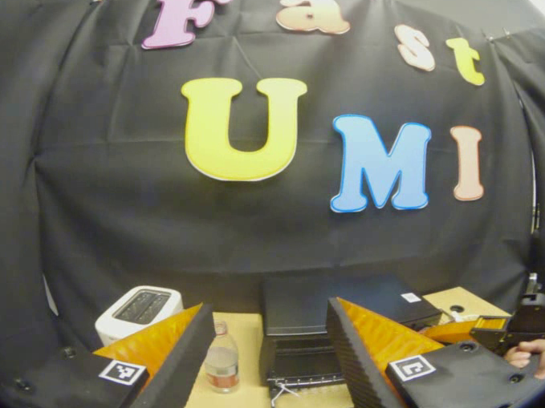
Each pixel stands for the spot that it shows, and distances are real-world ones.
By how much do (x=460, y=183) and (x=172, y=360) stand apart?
3.266 feet

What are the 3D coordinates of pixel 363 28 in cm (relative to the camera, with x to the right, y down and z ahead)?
(32.3, -68.4, 64.8)

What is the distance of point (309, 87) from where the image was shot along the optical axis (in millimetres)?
673

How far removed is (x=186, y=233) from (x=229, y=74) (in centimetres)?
53.7

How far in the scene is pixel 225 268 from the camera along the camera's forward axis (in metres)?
0.72

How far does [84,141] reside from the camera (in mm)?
601

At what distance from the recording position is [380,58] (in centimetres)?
67.0

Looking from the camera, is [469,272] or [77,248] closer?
[77,248]

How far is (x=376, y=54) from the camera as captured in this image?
2.189ft

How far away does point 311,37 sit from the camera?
64.7 cm

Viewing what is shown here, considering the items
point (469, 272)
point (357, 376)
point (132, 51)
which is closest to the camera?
point (357, 376)

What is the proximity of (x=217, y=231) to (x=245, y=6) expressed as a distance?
0.85m

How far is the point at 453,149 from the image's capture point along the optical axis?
2.393ft

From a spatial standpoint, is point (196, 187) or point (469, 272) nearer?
point (196, 187)

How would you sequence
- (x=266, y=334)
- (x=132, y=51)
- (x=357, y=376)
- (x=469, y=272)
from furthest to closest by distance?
1. (x=469, y=272)
2. (x=132, y=51)
3. (x=266, y=334)
4. (x=357, y=376)

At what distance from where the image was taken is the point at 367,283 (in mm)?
569

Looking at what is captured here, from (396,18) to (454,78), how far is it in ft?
1.15

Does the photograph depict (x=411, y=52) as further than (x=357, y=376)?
Yes

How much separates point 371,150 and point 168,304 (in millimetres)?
704

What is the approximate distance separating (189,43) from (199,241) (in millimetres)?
702

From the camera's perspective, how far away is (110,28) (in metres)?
0.57

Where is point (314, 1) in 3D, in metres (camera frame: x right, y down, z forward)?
(0.158, -0.816, 0.628)

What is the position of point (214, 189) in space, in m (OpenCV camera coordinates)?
(-0.155, -0.043, 0.674)
